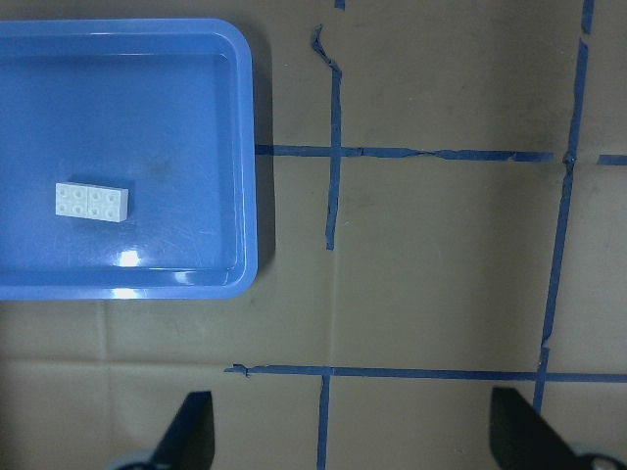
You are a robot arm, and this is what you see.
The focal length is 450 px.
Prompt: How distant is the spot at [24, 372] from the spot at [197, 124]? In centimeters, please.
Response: Approximately 34.4 cm.

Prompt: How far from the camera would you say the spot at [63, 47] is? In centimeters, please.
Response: Approximately 43.2 cm.

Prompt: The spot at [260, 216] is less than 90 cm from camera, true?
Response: Yes.

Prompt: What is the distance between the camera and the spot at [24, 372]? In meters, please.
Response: Approximately 0.508 m.

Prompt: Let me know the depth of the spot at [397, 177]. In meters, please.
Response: Approximately 0.463 m.

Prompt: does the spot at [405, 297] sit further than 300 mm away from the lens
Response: Yes.

